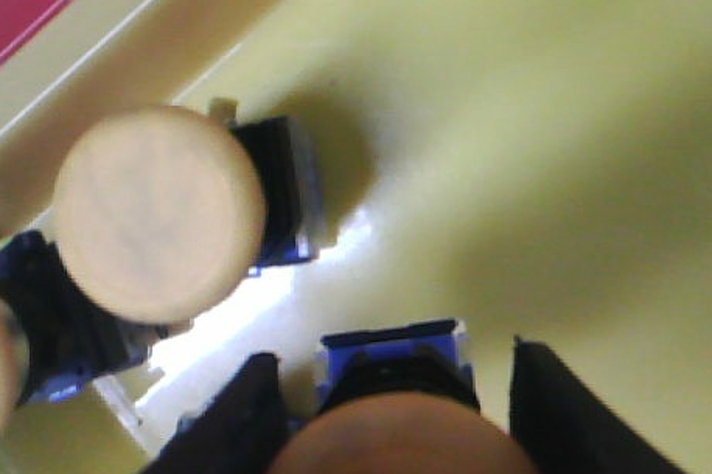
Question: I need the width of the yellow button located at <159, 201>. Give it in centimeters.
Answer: approx. 3.8 cm

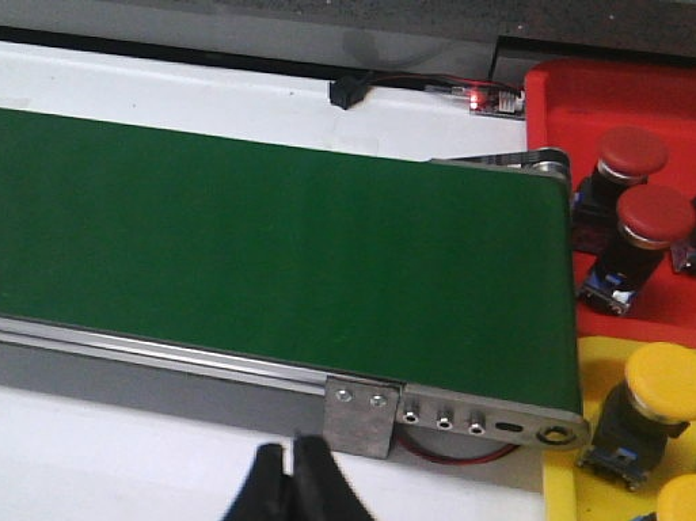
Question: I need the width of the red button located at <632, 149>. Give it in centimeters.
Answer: approx. 3.5 cm

